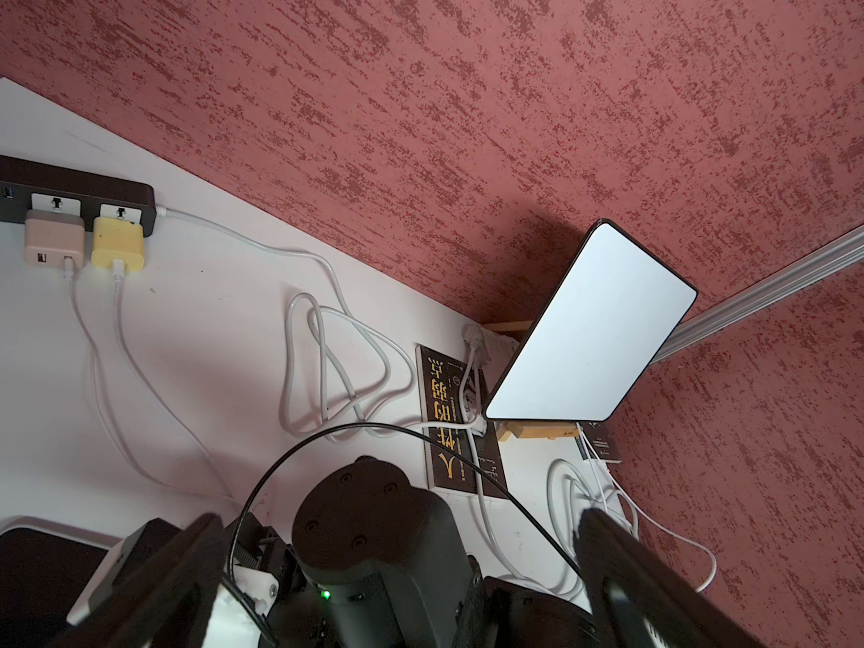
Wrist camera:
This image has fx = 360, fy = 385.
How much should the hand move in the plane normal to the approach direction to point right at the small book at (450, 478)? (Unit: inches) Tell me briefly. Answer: Go 2.6 inches to the right and 12.2 inches down.
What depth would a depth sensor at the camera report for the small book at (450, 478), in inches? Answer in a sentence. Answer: Along the camera's viewing axis, the small book at (450, 478) is 19.3 inches out.
